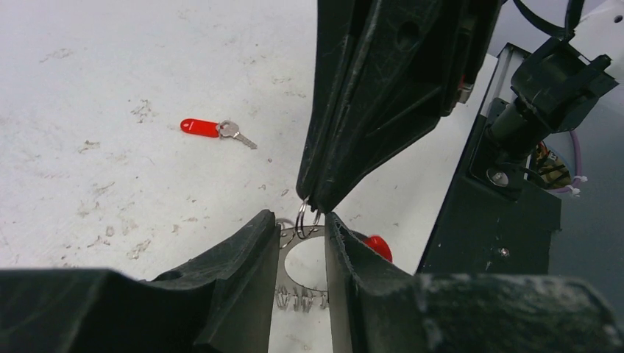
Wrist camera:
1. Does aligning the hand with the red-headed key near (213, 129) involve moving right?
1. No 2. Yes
1
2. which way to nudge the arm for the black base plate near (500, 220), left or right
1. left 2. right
2
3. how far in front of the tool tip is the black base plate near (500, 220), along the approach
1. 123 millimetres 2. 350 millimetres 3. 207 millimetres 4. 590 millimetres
1
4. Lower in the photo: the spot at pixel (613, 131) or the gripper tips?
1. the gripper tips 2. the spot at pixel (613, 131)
1
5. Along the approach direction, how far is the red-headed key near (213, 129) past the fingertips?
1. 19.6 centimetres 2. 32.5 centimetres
1
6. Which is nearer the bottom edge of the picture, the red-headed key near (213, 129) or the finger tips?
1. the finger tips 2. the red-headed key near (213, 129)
1
